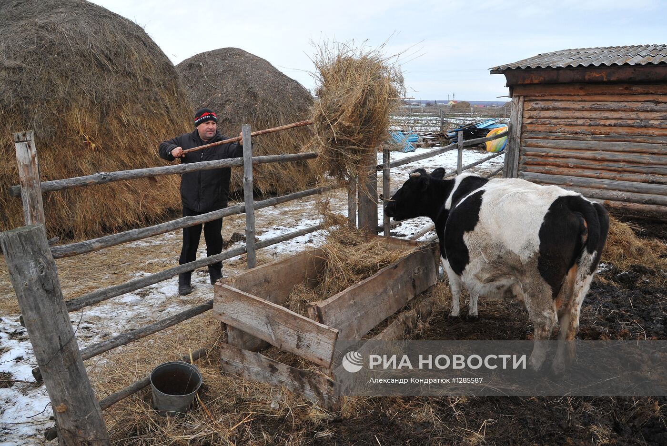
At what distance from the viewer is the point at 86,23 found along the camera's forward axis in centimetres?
792

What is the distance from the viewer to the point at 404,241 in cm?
437

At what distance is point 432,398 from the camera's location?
3043 mm

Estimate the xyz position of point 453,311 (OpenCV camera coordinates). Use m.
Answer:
(1.15, 0.84, 4.20)

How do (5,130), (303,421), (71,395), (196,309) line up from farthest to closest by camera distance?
1. (5,130)
2. (196,309)
3. (303,421)
4. (71,395)

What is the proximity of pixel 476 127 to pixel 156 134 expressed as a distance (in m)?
15.8

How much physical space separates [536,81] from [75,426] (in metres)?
8.63

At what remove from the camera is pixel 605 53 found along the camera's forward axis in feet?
29.4

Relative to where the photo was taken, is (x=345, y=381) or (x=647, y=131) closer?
(x=345, y=381)

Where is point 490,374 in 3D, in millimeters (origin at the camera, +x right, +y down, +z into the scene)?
(1181, 1137, 3305)

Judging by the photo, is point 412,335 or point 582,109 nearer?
point 412,335

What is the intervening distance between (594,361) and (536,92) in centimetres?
646

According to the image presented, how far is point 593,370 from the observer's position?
3.30 meters

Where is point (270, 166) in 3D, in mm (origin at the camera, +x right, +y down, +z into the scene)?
(-1480, -1329, 10328)

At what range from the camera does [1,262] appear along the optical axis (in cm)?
615

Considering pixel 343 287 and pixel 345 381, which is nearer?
pixel 345 381

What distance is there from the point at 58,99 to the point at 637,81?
964 cm

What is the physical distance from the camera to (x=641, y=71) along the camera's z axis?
730 centimetres

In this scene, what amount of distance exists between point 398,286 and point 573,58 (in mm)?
7418

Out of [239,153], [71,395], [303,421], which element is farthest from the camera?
[239,153]

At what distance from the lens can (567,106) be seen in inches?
323

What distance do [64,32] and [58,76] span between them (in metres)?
0.90

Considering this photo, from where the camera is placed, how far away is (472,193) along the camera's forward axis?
375 centimetres
